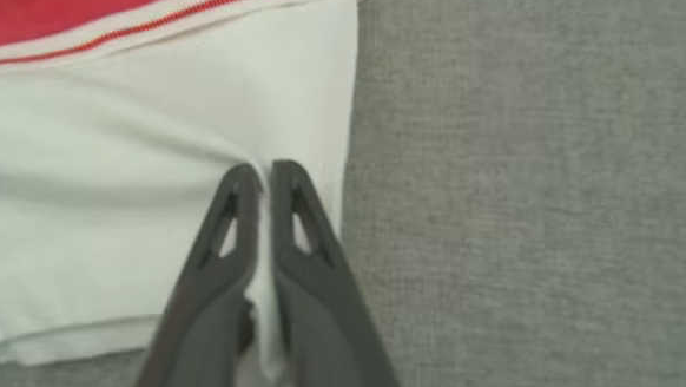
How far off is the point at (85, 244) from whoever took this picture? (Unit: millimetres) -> The camera is separated from the point at (85, 244) by 138 millimetres.
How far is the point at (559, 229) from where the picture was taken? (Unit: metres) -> In this image, the depth of the point at (559, 229) is roughly 0.155 metres.
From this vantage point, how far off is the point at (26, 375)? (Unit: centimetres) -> In this image, the depth of the point at (26, 375) is roughly 13.7 centimetres.
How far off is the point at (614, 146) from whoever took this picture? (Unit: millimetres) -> The point at (614, 146) appears at a camera distance of 164 millimetres.
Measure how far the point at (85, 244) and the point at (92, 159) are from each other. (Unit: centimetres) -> The point at (85, 244) and the point at (92, 159) sit about 2.1 centimetres from each other.
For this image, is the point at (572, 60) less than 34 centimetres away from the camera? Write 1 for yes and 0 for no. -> 1
